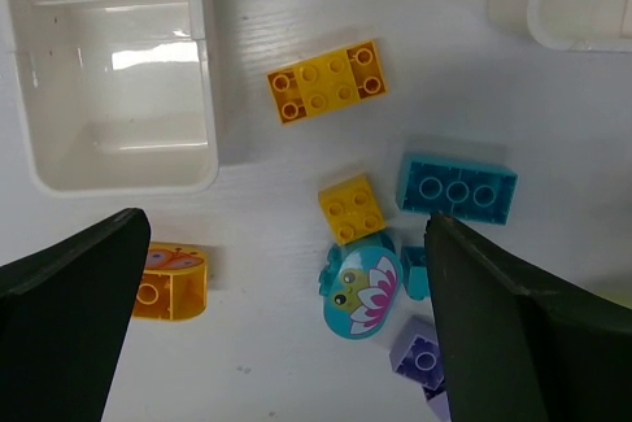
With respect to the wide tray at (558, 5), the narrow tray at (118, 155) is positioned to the left in the frame.
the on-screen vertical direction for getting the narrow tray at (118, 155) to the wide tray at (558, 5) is up
